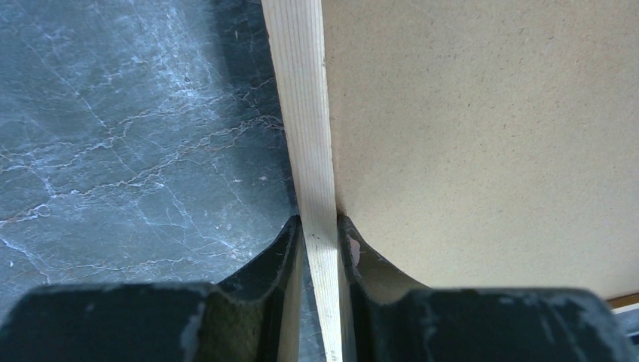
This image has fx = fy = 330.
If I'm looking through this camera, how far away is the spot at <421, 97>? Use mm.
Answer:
120 mm
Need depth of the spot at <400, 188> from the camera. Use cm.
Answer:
14.8 cm
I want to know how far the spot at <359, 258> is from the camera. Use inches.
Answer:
3.7 in
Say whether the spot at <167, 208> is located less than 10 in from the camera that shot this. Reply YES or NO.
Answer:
YES
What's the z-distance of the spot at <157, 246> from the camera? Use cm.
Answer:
15.0 cm
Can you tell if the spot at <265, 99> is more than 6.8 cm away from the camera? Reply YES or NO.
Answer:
YES
